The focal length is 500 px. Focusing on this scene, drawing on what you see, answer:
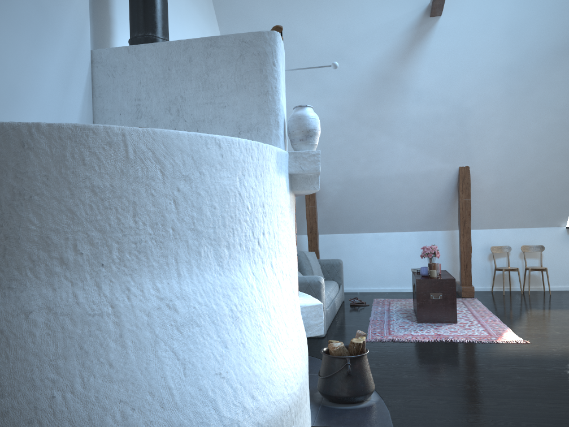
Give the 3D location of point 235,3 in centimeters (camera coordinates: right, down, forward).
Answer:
(-59, -251, 601)

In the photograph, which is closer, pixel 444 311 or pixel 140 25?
pixel 140 25

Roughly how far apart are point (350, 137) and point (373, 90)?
772 millimetres

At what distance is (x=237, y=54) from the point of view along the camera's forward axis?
9.72ft

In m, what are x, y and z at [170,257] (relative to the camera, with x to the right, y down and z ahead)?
(-0.48, 0.18, 2.09)

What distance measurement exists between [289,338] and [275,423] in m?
0.53

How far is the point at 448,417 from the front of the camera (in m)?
2.94

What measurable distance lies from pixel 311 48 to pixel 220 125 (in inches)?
145

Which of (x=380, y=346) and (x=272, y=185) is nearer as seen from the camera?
(x=272, y=185)

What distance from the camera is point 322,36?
20.1ft

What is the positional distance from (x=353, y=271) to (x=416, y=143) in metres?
2.36

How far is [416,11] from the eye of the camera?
5.81 meters

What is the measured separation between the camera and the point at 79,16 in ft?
9.97

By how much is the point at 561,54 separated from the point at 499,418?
15.5ft

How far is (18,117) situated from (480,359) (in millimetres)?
3733

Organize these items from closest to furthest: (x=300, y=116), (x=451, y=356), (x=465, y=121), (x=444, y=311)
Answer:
(x=300, y=116) < (x=451, y=356) < (x=444, y=311) < (x=465, y=121)

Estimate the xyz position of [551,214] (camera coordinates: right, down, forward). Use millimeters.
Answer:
(3932, 9, 7395)

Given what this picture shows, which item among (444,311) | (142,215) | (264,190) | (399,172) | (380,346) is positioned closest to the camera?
(142,215)

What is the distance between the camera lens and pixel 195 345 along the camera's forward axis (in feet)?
6.41

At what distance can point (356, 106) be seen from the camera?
6.68 m

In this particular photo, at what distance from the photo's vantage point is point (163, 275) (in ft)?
6.72

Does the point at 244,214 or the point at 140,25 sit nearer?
the point at 244,214

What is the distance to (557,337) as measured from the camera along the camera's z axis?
472 centimetres
